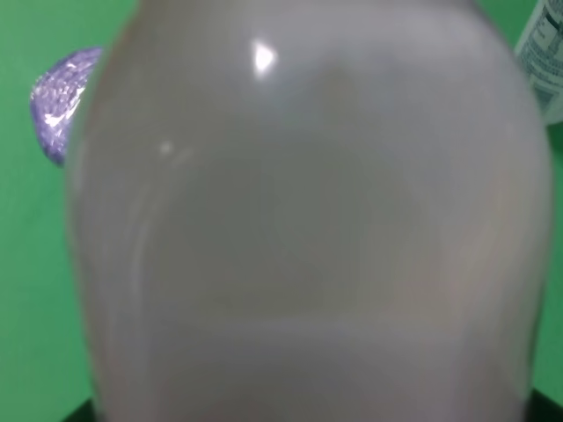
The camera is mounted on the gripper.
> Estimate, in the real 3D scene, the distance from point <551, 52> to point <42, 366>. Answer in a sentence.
The vector from point <551, 52> to point <42, 366> has a length of 0.309 m.
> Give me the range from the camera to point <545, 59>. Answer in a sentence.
Along the camera's viewing axis, point <545, 59> is 0.268 m out.
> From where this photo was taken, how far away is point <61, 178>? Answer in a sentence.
The distance between the lens and point <61, 178> is 0.346 m.
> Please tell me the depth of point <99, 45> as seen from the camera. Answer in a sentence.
Point <99, 45> appears at a camera distance of 0.383 m.
